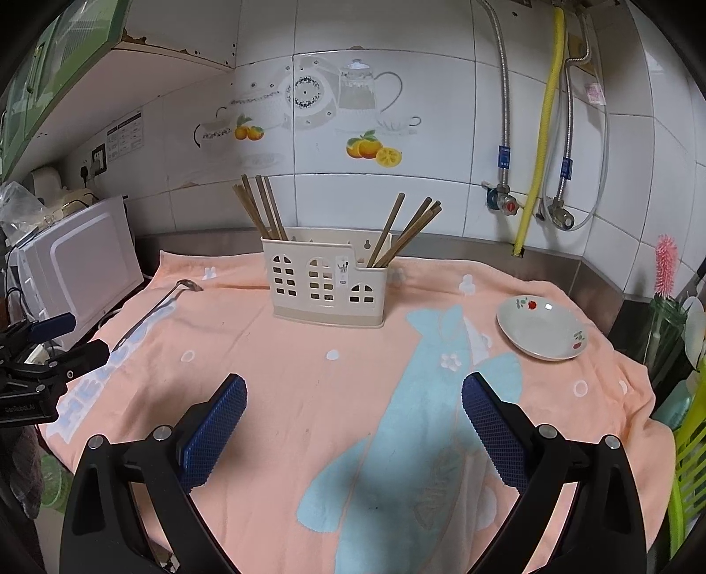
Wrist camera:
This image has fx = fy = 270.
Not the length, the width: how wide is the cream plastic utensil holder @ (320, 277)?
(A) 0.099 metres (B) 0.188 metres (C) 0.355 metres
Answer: (B) 0.188 metres
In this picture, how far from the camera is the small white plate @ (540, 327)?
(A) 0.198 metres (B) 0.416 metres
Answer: (B) 0.416 metres
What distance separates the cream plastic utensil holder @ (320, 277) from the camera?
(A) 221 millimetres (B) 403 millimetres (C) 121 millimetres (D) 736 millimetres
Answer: (B) 403 millimetres
